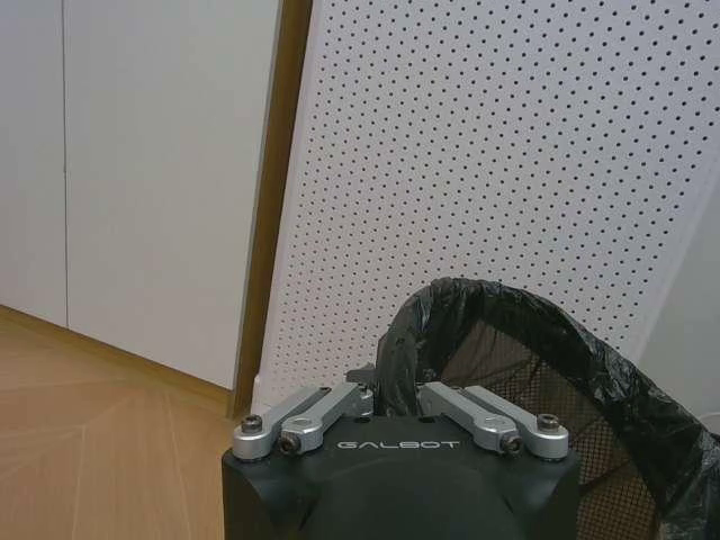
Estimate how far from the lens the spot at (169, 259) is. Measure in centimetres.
From the lens, the spot at (169, 259) is about 80.0 centimetres away.
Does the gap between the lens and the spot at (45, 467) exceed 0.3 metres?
yes
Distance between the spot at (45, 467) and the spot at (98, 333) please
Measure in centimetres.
The spot at (45, 467) and the spot at (98, 333) sit about 27.4 centimetres from each other.
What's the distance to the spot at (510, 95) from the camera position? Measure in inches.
The spot at (510, 95) appears at a camera distance of 21.8 inches.
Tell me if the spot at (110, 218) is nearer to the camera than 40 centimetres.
no
